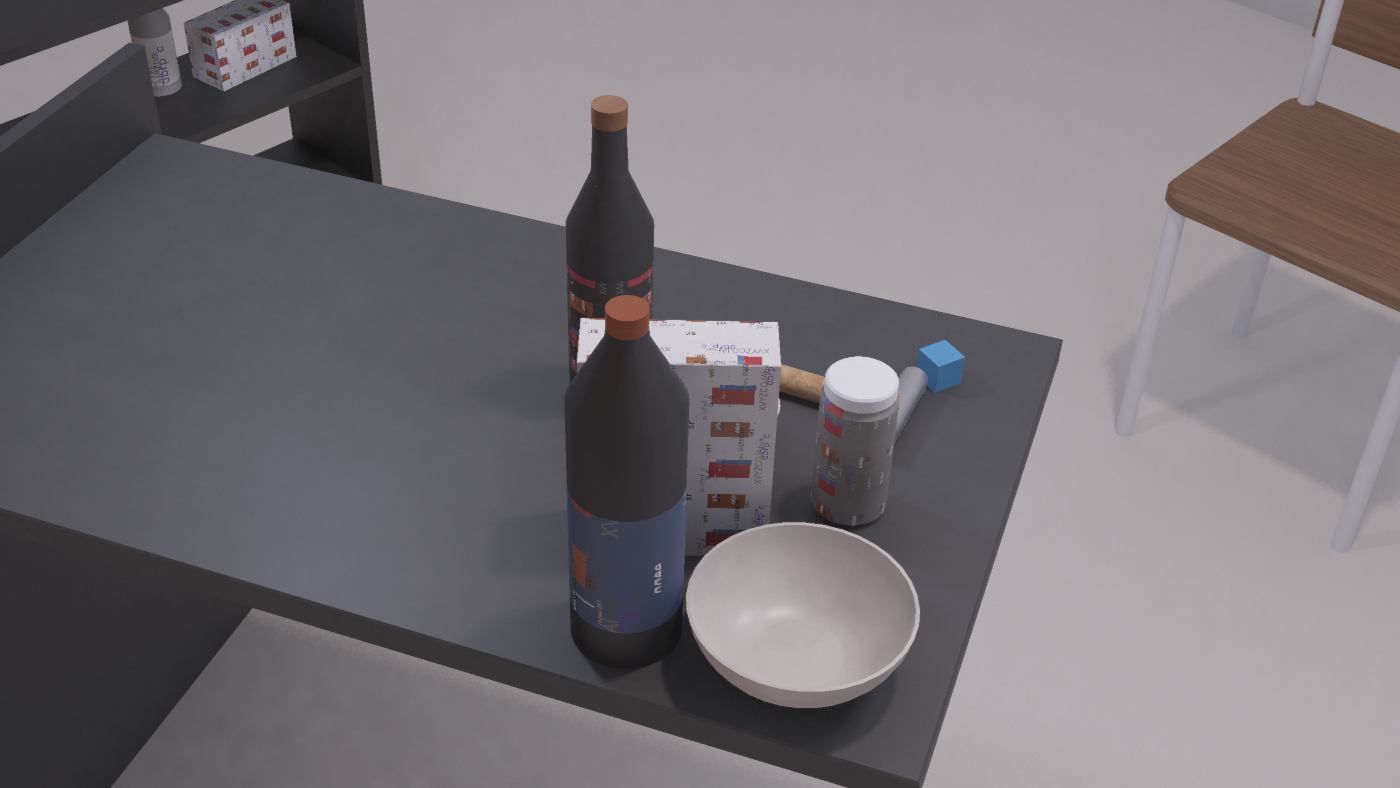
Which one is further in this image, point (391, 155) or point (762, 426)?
point (391, 155)

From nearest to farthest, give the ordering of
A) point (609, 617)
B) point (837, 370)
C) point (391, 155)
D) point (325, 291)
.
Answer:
point (609, 617) → point (837, 370) → point (325, 291) → point (391, 155)

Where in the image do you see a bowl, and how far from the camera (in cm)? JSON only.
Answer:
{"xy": [802, 613], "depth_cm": 134.8}

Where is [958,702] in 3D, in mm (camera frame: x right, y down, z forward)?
(351, 419, 2299)

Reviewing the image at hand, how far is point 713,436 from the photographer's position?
1321 millimetres

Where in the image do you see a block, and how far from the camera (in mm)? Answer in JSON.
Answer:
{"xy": [941, 365], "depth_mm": 1564}

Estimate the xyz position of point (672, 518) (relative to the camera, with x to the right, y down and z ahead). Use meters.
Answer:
(-0.020, 0.090, 1.227)

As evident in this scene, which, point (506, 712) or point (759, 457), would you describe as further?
point (506, 712)

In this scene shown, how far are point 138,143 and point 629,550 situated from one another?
95.5cm

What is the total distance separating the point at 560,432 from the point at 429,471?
0.124 meters

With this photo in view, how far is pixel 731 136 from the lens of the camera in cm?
345.9

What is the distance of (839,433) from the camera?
1371 mm

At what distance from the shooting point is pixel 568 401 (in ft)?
3.875

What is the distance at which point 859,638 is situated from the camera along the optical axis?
132.5 cm

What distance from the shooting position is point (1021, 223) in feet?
10.618

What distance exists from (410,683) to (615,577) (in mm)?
1135

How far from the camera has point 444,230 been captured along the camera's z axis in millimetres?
1769

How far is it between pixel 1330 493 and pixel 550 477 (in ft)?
5.345

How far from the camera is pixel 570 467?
1.207 meters
